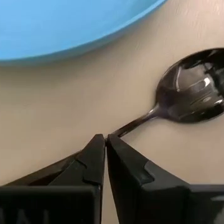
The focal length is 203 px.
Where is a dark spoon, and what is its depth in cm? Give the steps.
Pixel: (206, 74)
Opposite edges: (174, 64), (193, 122)
Size in the image = √((193 - 174)² + (122 - 64)²) = 61 px
Physical size ≈ 3.9 cm
Distance = focal length · physical size / size in the image = 203 · 3.9 / 61 = 13.0 cm
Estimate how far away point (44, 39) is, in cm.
15.1
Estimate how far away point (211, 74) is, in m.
0.124
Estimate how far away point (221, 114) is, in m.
0.120
